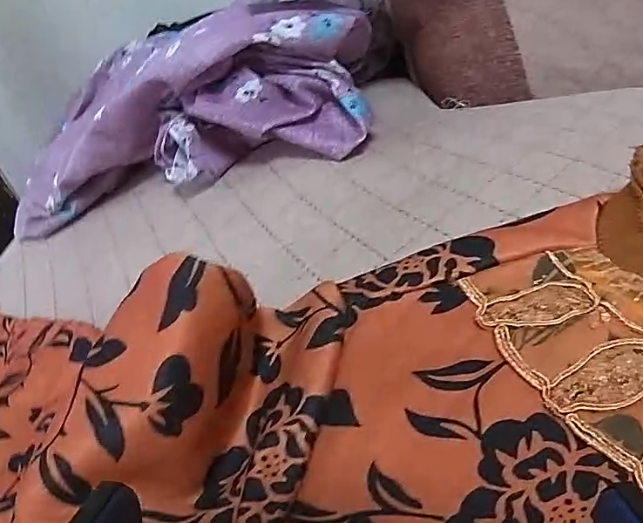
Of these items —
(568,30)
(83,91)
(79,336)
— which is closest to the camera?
(79,336)

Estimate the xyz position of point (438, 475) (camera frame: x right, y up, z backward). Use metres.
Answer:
(0.040, -0.073, -0.171)

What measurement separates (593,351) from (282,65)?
318 millimetres

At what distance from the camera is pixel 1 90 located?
91.5 centimetres

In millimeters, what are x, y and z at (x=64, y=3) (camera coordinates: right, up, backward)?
(-453, 463, -783)

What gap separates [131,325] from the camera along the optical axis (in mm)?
206

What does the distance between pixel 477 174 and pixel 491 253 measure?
0.351ft

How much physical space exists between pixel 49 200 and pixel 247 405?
397mm

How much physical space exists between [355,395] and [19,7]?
0.977 meters

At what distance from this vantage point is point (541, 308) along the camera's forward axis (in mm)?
211

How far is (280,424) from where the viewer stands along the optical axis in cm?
20.3

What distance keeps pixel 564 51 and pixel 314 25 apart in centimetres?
20.9

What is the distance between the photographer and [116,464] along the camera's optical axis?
0.580ft

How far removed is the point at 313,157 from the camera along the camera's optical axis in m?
0.413

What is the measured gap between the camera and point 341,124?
15.88 inches

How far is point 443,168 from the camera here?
35.0cm

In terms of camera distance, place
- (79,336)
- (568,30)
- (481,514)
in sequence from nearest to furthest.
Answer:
(481,514) → (79,336) → (568,30)

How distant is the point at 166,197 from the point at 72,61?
1.980 feet

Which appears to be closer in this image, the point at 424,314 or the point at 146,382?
the point at 146,382

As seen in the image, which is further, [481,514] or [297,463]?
[297,463]

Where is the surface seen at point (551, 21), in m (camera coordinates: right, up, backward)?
(0.187, 0.209, -0.390)

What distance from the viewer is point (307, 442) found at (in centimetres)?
19.5

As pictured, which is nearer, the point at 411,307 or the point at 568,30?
the point at 411,307
